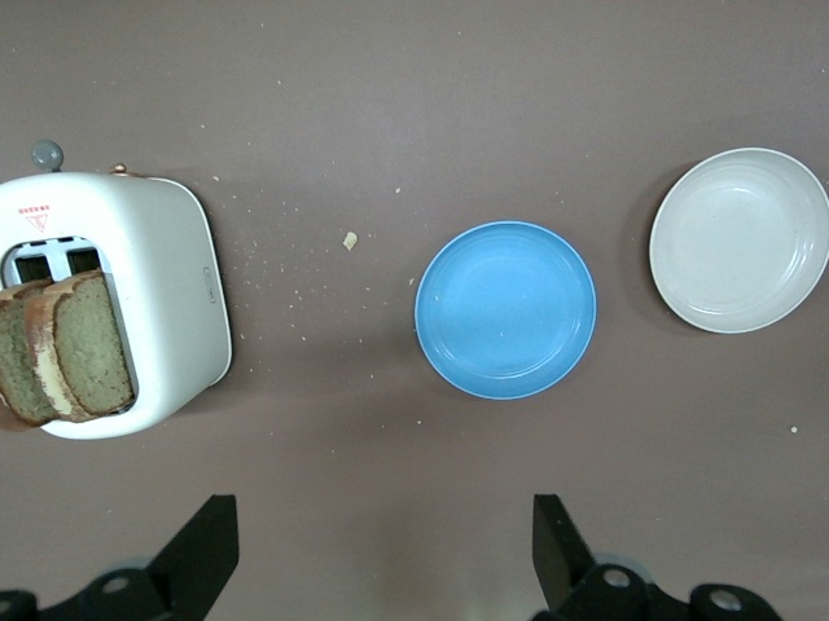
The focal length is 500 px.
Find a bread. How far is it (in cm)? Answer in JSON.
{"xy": [70, 348], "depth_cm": 35.6}
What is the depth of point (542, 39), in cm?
51.4
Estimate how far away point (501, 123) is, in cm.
53.1
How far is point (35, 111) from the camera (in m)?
0.523
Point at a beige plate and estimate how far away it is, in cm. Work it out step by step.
Position in the image: (740, 239)
Endpoints: (738, 149), (738, 333)
Size in the image = 333 - 149 = 184 px
True size ≈ 19.8 cm
Depth = focal length × true size / size in the image = 500 × 19.8 / 184 = 53.8 cm
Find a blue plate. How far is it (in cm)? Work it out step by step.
Position in the image: (504, 307)
Endpoints: (415, 310), (596, 310)
Size in the image = 596 - 415 = 181 px
True size ≈ 20.0 cm
Depth = focal length × true size / size in the image = 500 × 20.0 / 181 = 55.2 cm
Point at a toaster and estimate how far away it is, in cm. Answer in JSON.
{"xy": [176, 291], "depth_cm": 44.7}
